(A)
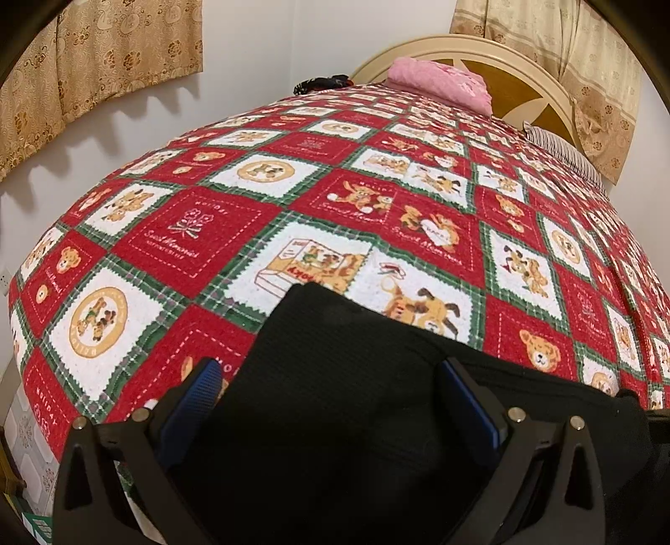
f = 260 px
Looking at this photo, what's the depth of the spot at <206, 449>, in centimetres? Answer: 7.2
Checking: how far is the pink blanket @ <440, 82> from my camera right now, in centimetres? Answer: 85.3
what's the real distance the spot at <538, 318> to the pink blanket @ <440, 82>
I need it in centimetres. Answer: 129.1
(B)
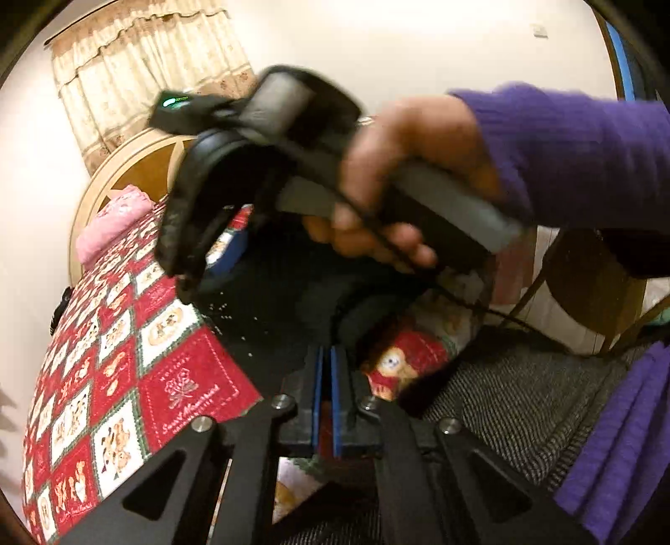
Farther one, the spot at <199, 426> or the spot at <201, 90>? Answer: spot at <201, 90>
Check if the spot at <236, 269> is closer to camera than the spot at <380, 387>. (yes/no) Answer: no
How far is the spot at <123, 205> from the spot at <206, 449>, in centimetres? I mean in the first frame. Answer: 22.9
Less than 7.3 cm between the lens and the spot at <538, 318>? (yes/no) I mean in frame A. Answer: no
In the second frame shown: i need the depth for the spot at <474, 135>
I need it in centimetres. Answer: 7.4
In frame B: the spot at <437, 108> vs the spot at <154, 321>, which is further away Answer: spot at <154, 321>
